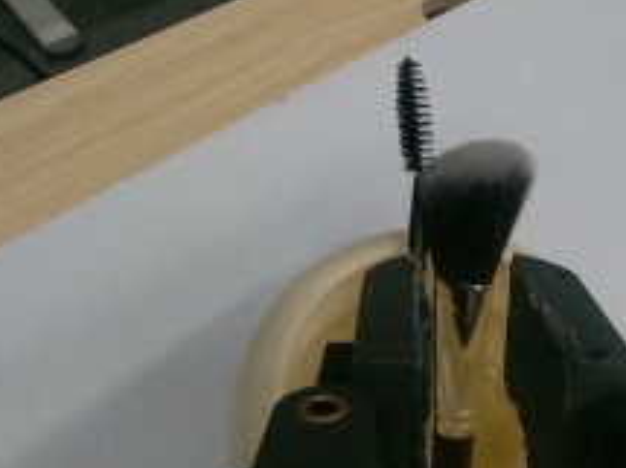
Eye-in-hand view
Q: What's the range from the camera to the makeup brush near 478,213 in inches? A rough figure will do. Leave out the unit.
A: 5
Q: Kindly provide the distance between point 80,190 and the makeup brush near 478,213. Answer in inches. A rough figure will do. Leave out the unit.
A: 9
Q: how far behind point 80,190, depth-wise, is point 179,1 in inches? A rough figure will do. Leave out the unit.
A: 43
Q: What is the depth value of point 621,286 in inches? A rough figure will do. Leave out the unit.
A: 10
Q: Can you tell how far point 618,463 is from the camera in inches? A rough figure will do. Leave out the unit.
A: 3
